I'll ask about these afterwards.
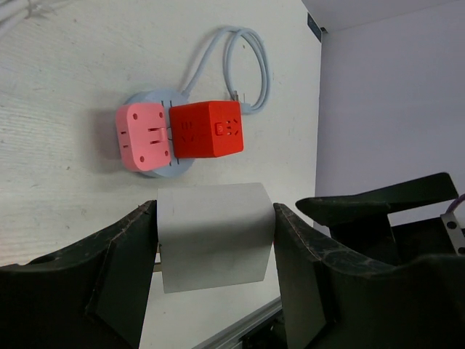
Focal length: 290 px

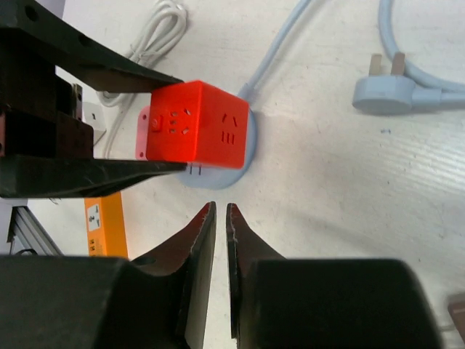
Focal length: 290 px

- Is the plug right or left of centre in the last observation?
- right
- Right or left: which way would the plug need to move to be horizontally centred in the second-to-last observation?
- right
